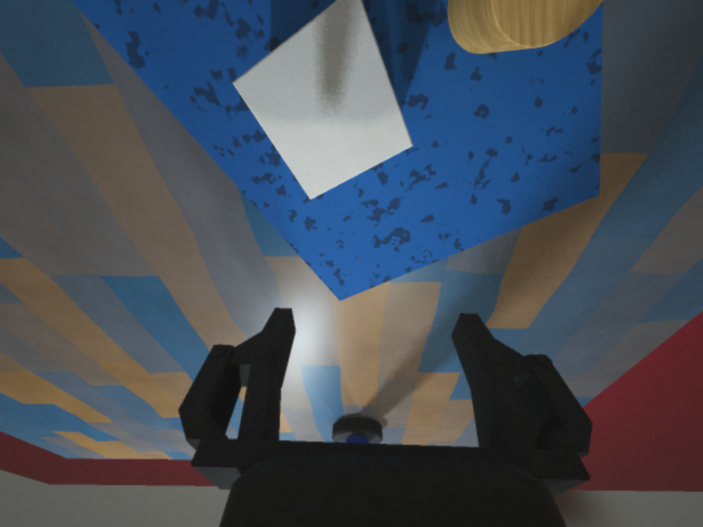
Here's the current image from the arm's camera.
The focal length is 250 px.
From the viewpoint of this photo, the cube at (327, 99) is four inches away.
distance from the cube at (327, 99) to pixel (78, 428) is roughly twenty-nine inches
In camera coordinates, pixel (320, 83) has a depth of four inches.
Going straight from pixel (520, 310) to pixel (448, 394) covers seven inches.
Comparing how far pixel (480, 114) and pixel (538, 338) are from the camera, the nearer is pixel (480, 114).
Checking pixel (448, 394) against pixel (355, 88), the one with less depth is pixel (355, 88).
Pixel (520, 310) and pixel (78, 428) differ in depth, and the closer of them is pixel (520, 310).
